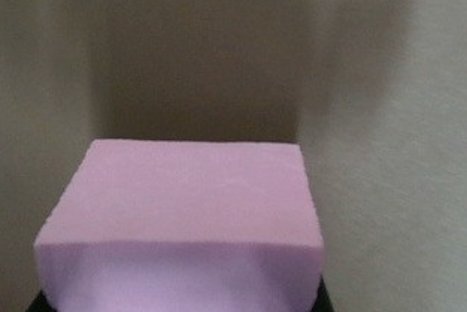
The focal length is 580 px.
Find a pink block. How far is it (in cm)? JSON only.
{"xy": [179, 250], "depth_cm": 12.1}
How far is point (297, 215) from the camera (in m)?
0.13
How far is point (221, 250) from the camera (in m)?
0.12
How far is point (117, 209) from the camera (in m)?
0.13
